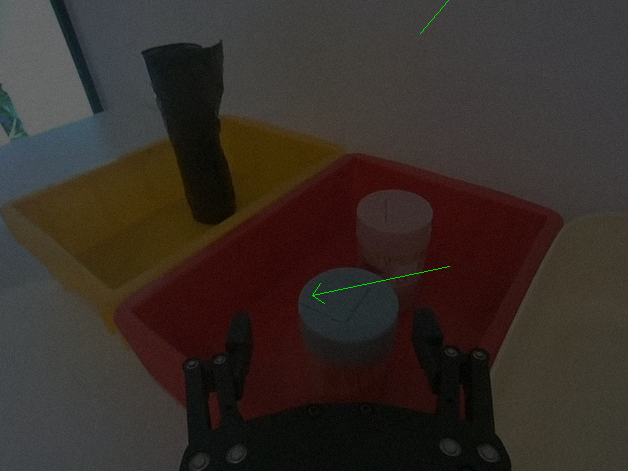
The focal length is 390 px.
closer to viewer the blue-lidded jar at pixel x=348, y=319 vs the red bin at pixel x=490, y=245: blue-lidded jar
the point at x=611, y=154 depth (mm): 295
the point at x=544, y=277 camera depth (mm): 222
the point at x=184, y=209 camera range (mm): 407
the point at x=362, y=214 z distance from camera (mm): 246
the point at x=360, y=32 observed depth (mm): 373
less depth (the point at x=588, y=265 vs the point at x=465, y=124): point at x=588, y=265
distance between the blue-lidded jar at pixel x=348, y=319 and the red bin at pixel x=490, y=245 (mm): 169
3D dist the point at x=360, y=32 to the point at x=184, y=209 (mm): 251
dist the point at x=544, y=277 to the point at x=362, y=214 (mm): 112
